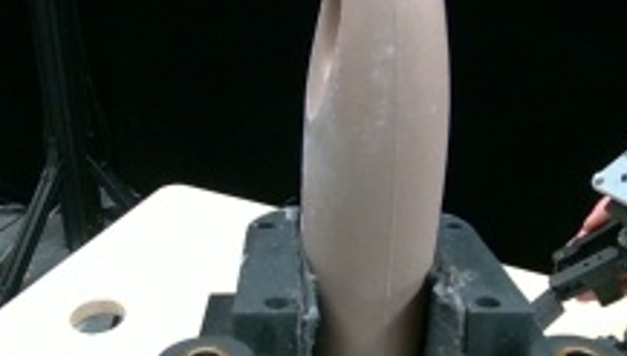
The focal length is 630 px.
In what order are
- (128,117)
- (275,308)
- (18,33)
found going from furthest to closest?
(128,117)
(18,33)
(275,308)

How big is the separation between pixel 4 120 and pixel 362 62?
5.070 ft

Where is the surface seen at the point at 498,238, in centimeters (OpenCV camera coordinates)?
(37.6, 12.5, 128.1)

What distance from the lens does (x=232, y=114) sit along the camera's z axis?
54.85 inches

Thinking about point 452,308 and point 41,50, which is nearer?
point 452,308

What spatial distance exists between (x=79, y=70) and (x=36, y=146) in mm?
226

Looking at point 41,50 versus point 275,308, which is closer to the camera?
point 275,308

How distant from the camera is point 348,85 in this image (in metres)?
0.077

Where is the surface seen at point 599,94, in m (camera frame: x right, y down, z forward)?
(0.496, -0.145, 1.104)

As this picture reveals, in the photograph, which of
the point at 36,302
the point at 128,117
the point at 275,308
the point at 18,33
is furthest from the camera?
the point at 128,117

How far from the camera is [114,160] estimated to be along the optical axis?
1.580 meters

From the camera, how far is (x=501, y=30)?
44.15 inches

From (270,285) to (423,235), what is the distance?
2.2cm

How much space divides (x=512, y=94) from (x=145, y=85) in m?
0.803

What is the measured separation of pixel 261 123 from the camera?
4.513 feet

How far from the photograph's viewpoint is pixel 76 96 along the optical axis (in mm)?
1466

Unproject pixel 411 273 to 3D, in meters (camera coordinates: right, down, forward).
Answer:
(0.013, 0.013, 0.085)

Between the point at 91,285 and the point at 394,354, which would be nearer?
the point at 394,354

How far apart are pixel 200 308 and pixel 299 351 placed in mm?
518

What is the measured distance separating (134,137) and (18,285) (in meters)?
0.437

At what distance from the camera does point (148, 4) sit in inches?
53.20

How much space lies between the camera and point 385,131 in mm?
78

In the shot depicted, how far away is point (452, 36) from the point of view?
45.45 inches
